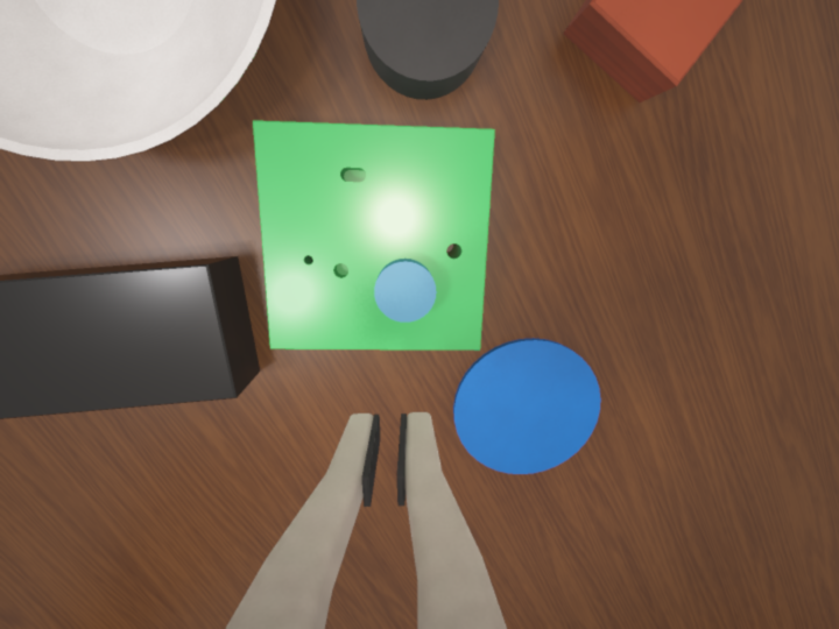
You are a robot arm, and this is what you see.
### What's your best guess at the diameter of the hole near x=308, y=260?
approximately 0.4 cm

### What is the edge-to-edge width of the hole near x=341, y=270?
approximately 0.7 cm

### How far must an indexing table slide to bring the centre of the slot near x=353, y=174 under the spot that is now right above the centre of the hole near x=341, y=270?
approximately 4.1 cm

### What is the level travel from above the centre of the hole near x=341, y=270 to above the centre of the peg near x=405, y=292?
approximately 3.0 cm

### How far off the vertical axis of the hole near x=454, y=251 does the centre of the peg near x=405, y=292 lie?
approximately 2.7 cm

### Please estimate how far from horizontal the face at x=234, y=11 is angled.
approximately 38 deg

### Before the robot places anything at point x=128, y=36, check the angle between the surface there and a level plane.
approximately 0 deg

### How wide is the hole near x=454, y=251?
approximately 0.7 cm

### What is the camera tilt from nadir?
approximately 15 deg

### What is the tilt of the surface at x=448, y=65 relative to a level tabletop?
approximately 0 deg

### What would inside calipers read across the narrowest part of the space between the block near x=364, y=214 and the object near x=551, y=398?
approximately 1.6 cm

